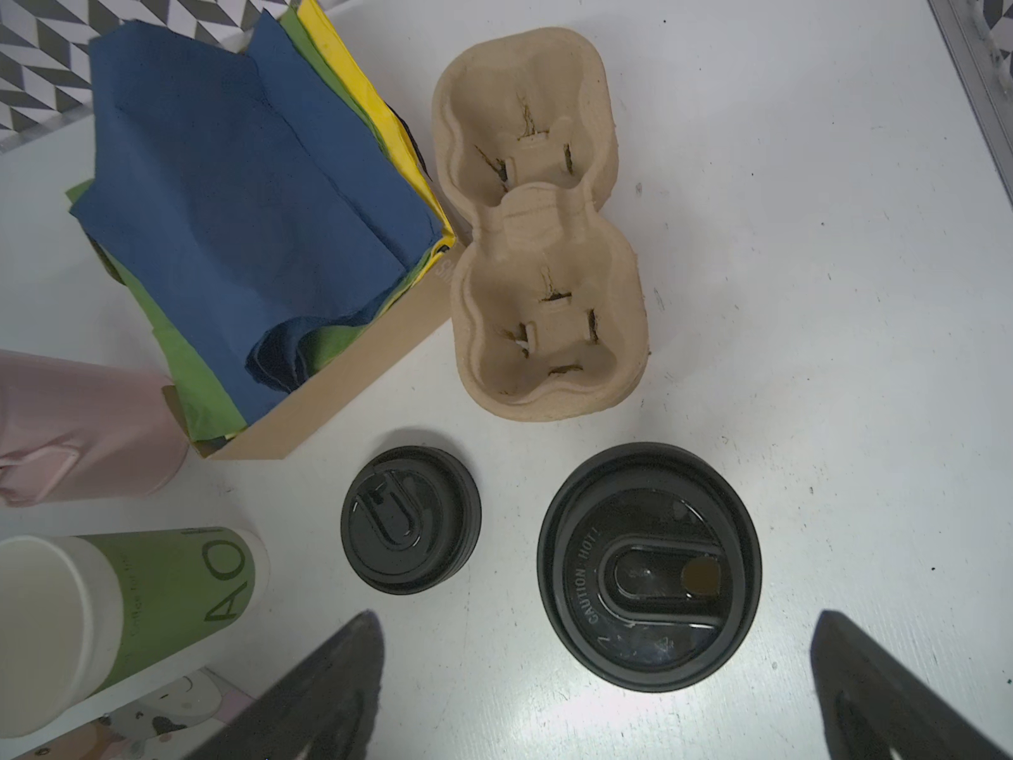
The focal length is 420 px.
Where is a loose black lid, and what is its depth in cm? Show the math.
Pixel: (412, 520)
Endpoints: (340, 520), (479, 520)
Span in pixels = 479 - 340 = 139 px
Physical span ≈ 8.7 cm
Depth = focal length · physical span / span in pixels = 420 · 8.7 / 139 = 26.3 cm
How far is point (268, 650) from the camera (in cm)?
29.8
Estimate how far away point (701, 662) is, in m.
0.155
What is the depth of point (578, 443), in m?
0.286
